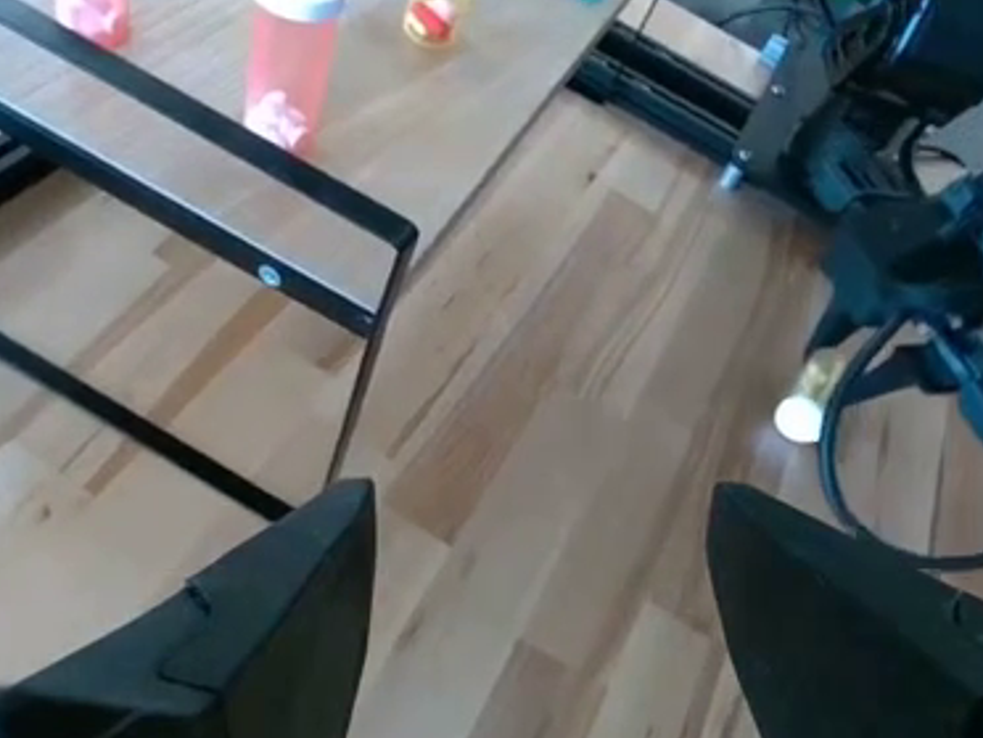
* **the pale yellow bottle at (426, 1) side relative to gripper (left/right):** left
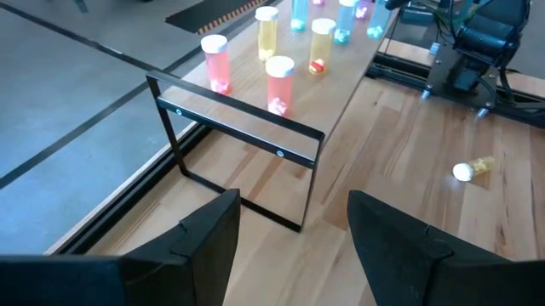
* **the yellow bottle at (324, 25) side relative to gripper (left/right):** right
